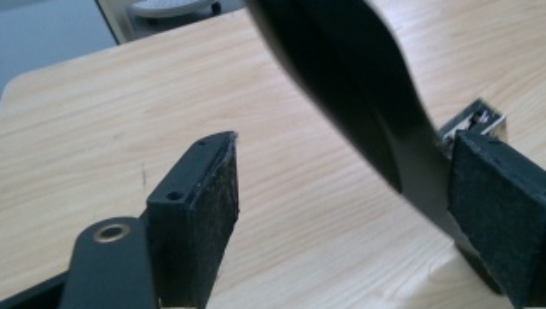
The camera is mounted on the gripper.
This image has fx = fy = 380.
(1) Compute the norm of the vector from the raised stapler lid located at (327, 66) to point (501, 85). (in cm)
Solution: 34.8
(2) Compute the norm of the vector from point (448, 114) to point (389, 220). (in cm)
Solution: 13.3
(3) Compute the norm of the vector from point (298, 242) to point (368, 228). (in cm)
Solution: 5.2
(4) Compute the norm of the vector from point (106, 45) to point (526, 99). (in cm)
Solution: 141.6
